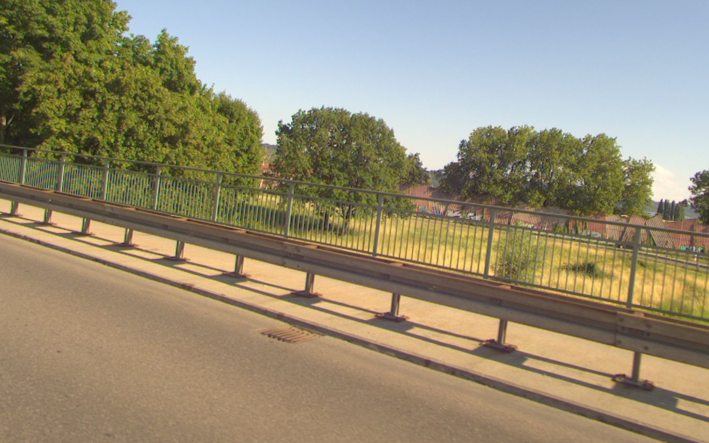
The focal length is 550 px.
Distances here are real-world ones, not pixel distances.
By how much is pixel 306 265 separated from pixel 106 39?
25390 mm

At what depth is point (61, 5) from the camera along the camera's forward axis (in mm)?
26101

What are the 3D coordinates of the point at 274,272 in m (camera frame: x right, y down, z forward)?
(-1.23, 0.74, 8.60)

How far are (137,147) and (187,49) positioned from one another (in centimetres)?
773

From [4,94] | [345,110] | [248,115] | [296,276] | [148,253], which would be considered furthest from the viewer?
[345,110]

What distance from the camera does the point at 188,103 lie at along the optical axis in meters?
28.2

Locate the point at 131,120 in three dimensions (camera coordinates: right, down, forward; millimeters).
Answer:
(-8997, -3957, 23019)

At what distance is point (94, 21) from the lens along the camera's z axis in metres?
26.9

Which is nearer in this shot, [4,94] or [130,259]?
[130,259]

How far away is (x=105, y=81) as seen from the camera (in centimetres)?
2351

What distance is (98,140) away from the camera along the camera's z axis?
73.7 ft

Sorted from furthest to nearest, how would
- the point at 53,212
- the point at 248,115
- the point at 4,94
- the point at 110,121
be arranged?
1. the point at 248,115
2. the point at 4,94
3. the point at 110,121
4. the point at 53,212

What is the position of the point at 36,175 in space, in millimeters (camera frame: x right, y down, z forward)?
(-10040, -1443, 18424)

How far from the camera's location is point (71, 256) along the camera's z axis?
874 centimetres

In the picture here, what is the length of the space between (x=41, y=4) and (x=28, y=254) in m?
21.9

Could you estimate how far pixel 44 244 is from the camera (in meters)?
9.30

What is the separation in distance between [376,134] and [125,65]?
44108 millimetres

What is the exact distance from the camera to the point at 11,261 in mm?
7853

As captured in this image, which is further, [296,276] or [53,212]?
[53,212]

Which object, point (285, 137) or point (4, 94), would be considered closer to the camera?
point (4, 94)

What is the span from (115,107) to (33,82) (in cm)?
300

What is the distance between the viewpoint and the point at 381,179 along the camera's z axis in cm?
6236

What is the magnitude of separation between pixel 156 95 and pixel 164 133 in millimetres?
1931
